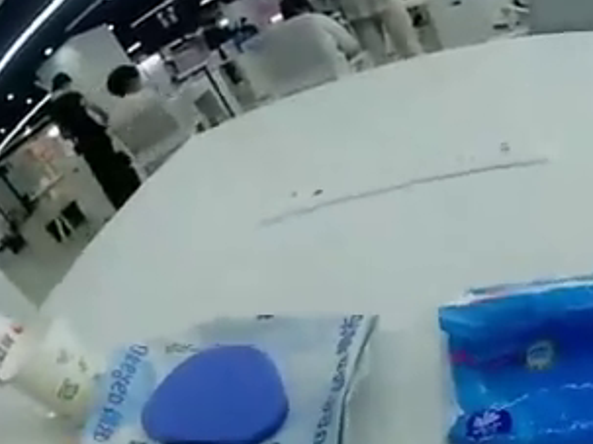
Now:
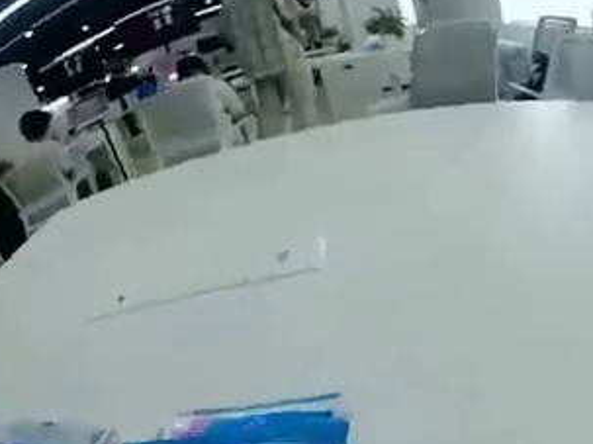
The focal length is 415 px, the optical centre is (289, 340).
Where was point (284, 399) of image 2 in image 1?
[569, 276]
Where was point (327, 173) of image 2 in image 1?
[502, 82]
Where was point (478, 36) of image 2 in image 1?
out of view
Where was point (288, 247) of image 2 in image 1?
[504, 139]
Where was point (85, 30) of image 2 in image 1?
out of view
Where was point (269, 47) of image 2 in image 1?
out of view
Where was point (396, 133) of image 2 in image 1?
[551, 52]
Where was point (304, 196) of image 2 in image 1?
[489, 101]
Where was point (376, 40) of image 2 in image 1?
out of view
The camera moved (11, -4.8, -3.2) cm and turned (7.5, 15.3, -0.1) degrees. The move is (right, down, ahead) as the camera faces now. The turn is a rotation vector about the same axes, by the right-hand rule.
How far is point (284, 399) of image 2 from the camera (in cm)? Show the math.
In image 1: (569, 276)
Lens distortion: too large to triangulate
Estimated depth ≈ 27.6 cm
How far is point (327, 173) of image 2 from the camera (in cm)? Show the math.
In image 1: (502, 82)
Lens distortion: too large to triangulate
Estimated depth ≈ 58.1 cm
